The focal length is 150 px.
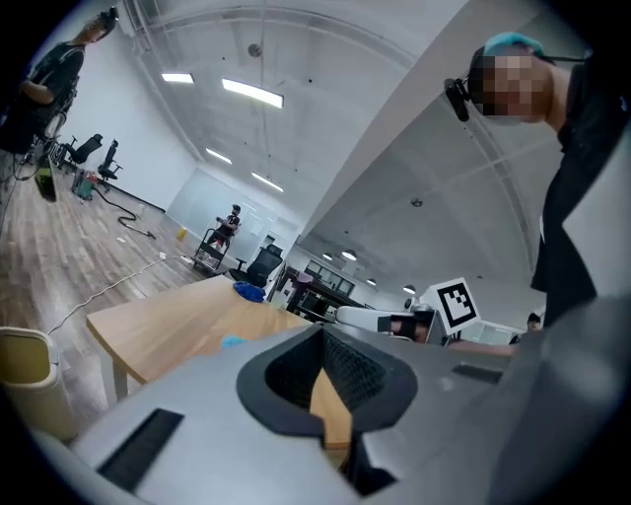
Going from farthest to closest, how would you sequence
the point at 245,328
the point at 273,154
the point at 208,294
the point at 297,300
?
the point at 273,154 → the point at 297,300 → the point at 208,294 → the point at 245,328

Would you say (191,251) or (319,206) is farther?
(191,251)

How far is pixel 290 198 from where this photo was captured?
5862mm

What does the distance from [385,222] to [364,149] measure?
3.673 m

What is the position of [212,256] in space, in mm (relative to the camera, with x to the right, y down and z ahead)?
(-1945, 103, 2391)

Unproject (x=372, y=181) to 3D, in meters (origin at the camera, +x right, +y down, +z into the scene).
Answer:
(1.293, -1.678, 3.289)

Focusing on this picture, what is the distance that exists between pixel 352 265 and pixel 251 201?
5418 mm

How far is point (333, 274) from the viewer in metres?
7.156

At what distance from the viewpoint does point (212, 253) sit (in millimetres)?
2375

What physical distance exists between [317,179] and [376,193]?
196.5cm

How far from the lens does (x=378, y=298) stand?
7068mm

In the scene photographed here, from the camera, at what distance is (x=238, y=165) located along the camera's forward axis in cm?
525.4

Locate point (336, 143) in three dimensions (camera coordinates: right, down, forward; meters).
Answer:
(0.408, -2.437, 2.915)

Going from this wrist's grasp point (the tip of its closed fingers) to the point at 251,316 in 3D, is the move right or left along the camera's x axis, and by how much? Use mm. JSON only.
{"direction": "left", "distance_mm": 309}

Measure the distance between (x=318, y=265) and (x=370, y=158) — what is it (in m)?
6.030

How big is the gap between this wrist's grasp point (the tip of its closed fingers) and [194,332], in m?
0.428

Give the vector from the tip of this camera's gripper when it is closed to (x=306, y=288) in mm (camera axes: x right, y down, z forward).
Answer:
(-104, 234, 1015)

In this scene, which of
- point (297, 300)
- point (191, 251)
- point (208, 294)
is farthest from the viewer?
point (191, 251)

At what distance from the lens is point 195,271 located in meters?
2.262

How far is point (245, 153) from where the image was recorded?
463.0cm

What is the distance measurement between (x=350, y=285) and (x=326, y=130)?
6.527 meters

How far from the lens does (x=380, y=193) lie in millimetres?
3494

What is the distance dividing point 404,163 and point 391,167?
29.4 centimetres

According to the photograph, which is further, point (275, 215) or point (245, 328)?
point (275, 215)

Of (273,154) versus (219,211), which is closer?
(273,154)

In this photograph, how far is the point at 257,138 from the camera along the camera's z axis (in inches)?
145.84

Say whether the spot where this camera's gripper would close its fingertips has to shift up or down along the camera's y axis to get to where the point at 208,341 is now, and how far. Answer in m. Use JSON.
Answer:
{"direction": "down", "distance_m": 0.191}
